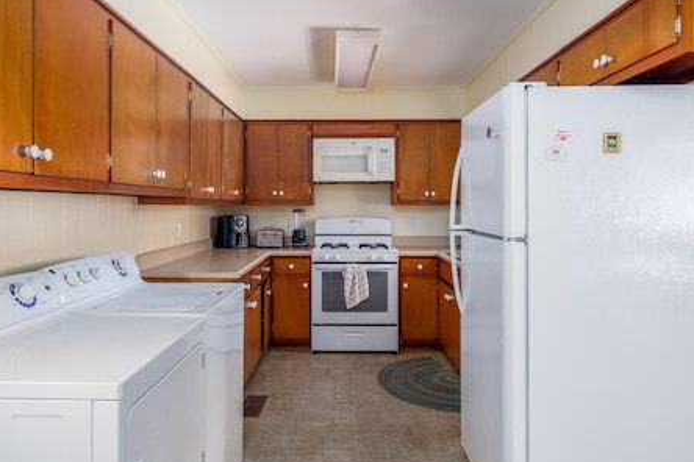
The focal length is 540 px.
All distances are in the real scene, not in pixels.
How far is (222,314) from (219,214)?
324 cm

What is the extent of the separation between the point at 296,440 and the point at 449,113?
3.68m

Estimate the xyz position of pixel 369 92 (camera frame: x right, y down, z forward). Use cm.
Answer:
(22, -136, 545)

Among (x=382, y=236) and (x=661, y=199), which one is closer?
(x=661, y=199)

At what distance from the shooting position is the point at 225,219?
196 inches

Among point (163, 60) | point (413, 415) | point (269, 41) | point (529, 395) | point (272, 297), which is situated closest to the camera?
point (529, 395)

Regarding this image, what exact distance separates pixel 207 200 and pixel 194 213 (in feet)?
2.73

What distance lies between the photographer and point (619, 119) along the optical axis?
1935mm

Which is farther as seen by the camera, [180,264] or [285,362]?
[285,362]

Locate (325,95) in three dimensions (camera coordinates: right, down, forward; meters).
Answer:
(-0.21, -1.32, 5.41)

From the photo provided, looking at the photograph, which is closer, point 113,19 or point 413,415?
point 113,19

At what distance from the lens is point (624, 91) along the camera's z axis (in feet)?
6.34

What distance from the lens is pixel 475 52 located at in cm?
436

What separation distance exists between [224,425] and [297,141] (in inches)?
136

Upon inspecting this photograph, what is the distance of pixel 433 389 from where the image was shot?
3.84 m

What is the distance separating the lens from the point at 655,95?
76.3 inches

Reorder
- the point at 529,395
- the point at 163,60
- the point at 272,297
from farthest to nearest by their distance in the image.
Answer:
the point at 272,297 → the point at 163,60 → the point at 529,395

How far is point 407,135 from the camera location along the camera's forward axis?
5251mm

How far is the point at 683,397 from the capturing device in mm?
1897

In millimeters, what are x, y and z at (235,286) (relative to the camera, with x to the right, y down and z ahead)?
(-517, 259, 2467)

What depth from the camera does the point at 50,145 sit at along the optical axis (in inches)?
64.0

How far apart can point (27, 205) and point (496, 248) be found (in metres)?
1.77

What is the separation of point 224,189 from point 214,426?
2.45 m
